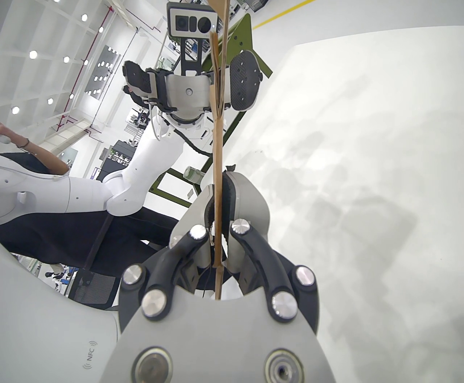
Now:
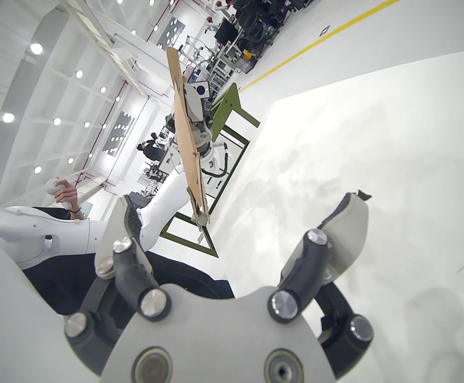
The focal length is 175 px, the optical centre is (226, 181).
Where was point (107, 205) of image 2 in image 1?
[93, 153]
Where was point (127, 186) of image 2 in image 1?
[113, 133]
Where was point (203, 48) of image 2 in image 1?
out of view
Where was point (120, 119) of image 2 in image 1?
[103, 54]
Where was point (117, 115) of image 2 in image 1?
[101, 50]
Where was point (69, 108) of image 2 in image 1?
[45, 39]
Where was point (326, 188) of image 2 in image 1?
[351, 162]
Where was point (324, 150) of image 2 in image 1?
[354, 115]
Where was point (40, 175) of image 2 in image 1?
[19, 116]
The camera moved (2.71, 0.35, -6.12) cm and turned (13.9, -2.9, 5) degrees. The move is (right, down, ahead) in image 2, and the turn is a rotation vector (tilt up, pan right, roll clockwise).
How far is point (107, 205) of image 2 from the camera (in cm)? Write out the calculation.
Match in image 1: (93, 153)
Lens distortion: small
Corrected for the turn = (93, 153) rotated by (-13.9, 2.9, -5) degrees = (107, 207)
Shift in y = 207 - 205 = 2 px, too small to triangulate
Estimated depth ≈ 529.5 cm
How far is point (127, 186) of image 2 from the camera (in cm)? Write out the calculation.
Match in image 1: (113, 133)
Lens distortion: small
Corrected for the turn = (113, 133) rotated by (-13.9, 2.9, -5) degrees = (126, 186)
Shift in x = 126 - 127 = -1 px, too small to triangulate
Estimated depth ≈ 556.3 cm
